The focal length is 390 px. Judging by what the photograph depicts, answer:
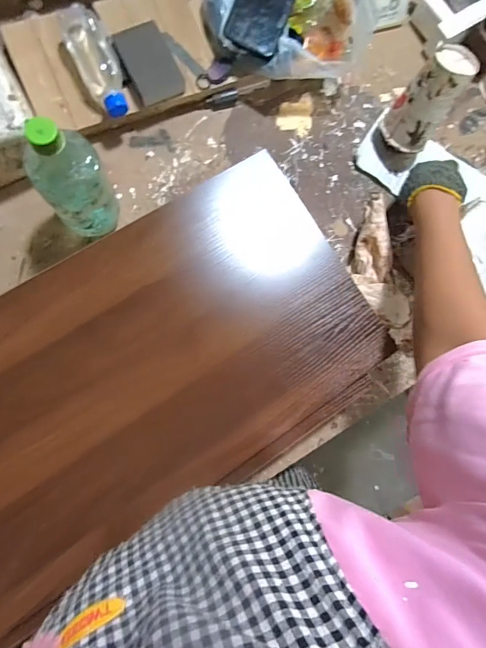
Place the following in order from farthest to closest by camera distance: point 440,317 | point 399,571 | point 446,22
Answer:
point 446,22 → point 440,317 → point 399,571

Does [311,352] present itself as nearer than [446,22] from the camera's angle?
Yes

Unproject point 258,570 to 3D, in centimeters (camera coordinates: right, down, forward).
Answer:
(0.9, 14.8, 23.7)

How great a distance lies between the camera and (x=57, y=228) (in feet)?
1.812

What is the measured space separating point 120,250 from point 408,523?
403 millimetres

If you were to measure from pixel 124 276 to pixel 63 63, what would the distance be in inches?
13.00

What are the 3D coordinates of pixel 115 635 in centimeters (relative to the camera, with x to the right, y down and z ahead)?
(-7.8, 19.0, 24.3)

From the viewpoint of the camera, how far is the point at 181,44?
568mm

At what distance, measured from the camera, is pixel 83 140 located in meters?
0.425

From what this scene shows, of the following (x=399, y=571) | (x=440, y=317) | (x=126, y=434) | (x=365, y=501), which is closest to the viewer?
(x=399, y=571)

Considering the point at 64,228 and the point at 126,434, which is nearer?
the point at 126,434

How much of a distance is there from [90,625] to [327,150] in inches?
25.49

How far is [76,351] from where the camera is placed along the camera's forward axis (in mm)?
463

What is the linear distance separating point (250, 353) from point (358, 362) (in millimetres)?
139

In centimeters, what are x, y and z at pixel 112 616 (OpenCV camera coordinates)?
(-8.4, 18.6, 25.3)

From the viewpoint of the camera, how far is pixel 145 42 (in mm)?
535

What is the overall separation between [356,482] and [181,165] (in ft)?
3.902

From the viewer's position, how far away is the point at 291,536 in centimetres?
25.8

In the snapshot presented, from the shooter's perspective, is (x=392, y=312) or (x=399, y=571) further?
(x=392, y=312)

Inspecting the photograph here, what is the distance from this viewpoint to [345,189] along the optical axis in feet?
2.035

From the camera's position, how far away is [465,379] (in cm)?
32.8

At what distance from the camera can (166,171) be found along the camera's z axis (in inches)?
22.88

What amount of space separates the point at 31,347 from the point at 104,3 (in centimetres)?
49.8
